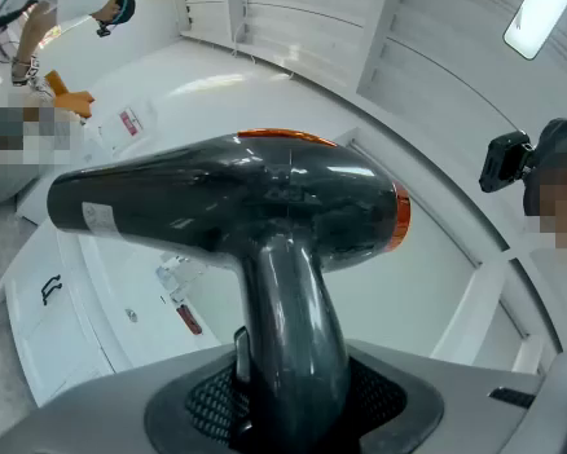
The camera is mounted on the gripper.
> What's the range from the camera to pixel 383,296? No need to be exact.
1.09 metres
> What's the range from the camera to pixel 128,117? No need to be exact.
1.18 metres
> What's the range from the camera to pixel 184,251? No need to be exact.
0.11 metres
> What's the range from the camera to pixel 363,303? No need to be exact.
1.07 metres
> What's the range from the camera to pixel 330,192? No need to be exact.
0.10 metres
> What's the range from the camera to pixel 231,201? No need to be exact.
0.09 metres
